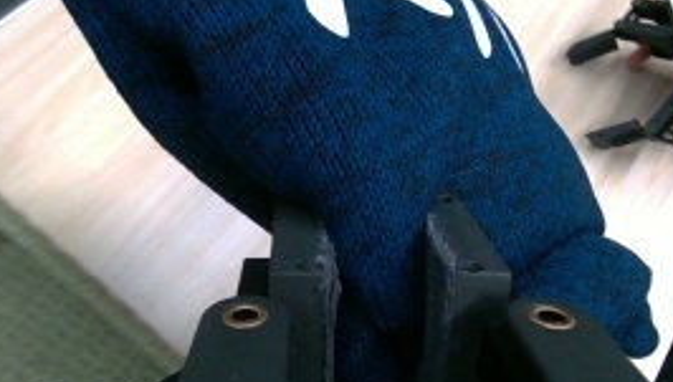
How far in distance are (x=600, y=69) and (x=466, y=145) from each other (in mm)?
453

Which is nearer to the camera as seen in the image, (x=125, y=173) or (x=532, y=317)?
(x=532, y=317)

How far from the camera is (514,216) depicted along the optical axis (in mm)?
131

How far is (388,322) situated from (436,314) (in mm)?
11

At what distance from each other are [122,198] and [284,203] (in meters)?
0.359

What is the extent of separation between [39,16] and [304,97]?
49.5 centimetres

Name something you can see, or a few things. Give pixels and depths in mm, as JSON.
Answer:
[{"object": "knit", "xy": [375, 130], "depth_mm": 93}]

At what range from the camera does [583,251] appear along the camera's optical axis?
13.5 centimetres

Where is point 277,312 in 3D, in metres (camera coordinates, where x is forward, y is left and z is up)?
(0.072, 0.008, -0.016)

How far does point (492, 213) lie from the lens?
127mm

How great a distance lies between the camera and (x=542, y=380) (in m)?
0.062

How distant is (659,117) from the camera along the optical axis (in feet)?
1.426

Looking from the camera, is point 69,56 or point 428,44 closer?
point 428,44

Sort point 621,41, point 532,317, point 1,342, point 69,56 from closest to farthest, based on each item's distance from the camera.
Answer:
point 532,317 → point 1,342 → point 69,56 → point 621,41

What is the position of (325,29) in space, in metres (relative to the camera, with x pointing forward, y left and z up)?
(0.096, 0.002, 0.028)

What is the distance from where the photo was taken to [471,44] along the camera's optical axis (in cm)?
13.5

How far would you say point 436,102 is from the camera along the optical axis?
0.359 ft

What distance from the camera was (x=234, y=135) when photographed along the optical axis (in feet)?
0.302
